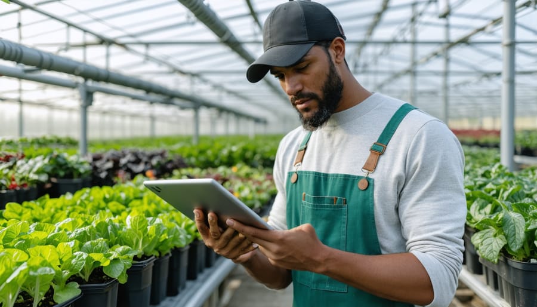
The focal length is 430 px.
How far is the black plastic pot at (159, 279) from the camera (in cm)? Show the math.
Endpoints: (162, 256), (157, 304)
True span ≈ 24.8 cm
Span in pixels = √((162 − 157)² + (304 − 256)²) = 48 px
Distance from the camera = focal length × true span / span in pixels = 430 × 24.8 / 48 = 222.2 cm
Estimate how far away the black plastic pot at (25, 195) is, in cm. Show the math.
Endpoints: (16, 196), (38, 191)
True span ≈ 17.6 cm
Span in pixels = √((38 − 16)² + (196 − 191)²) = 23 px
Distance from the camera = focal length × true span / span in pixels = 430 × 17.6 / 23 = 329.0 cm
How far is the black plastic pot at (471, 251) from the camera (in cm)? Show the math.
Endpoints: (466, 226), (480, 274)
True span ≈ 31.4 cm
Span in pixels = √((480 − 466)² + (274 − 226)²) = 50 px
Distance from the camera = focal length × true span / span in pixels = 430 × 31.4 / 50 = 270.0 cm
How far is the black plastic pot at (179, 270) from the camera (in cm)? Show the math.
Endpoints: (179, 247), (175, 295)
True span ≈ 26.8 cm
Span in pixels = √((179 − 175)² + (295 − 247)²) = 48 px
Distance from the camera = focal length × true span / span in pixels = 430 × 26.8 / 48 = 240.1 cm
